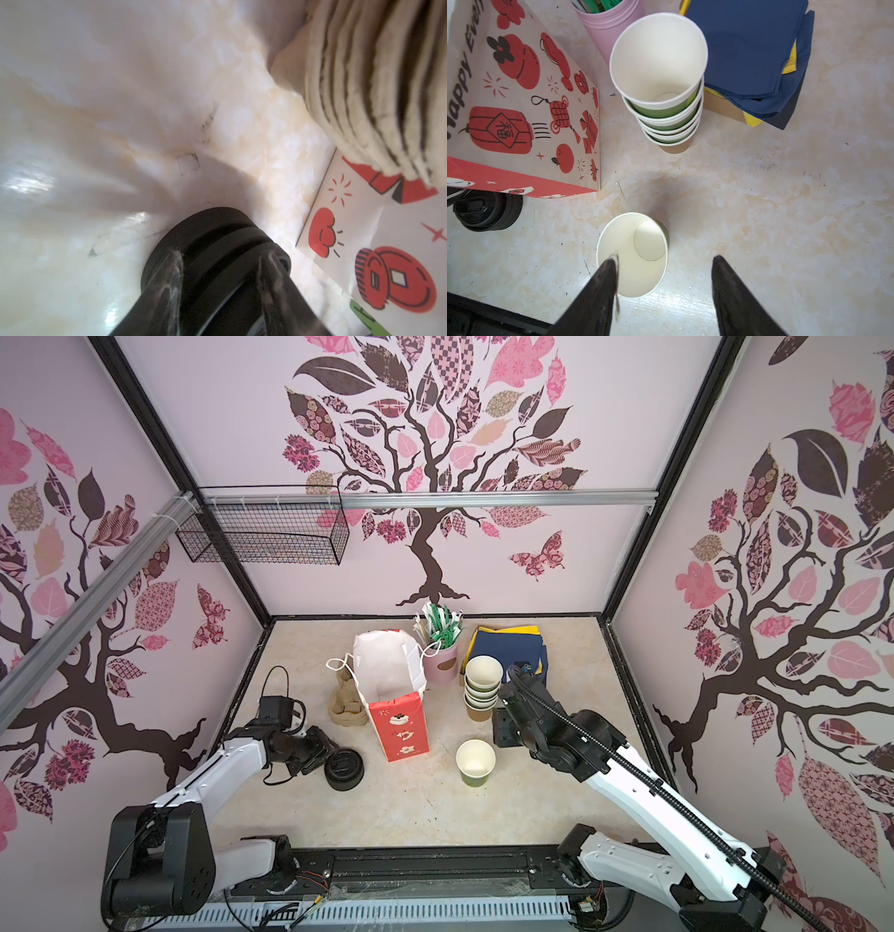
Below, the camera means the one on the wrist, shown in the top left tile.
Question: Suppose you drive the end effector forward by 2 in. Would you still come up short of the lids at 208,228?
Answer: No

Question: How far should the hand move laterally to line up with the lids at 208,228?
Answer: Left by 0.2 in

